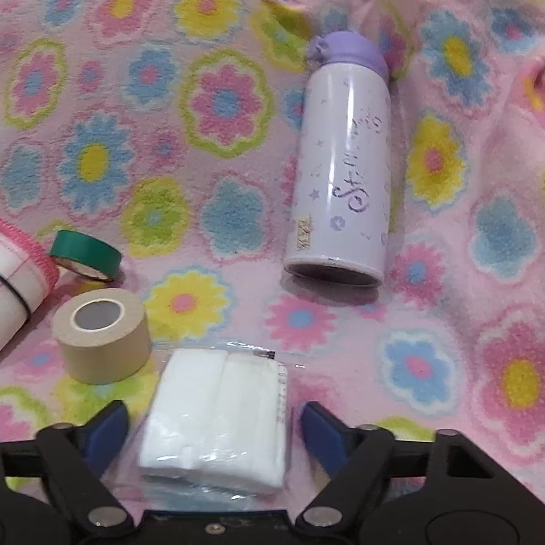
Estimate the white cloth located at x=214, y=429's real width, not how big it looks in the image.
~0.044 meters
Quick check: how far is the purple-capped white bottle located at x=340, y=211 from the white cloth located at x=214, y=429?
~0.138 meters
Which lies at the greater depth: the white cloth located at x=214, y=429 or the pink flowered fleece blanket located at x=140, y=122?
The pink flowered fleece blanket
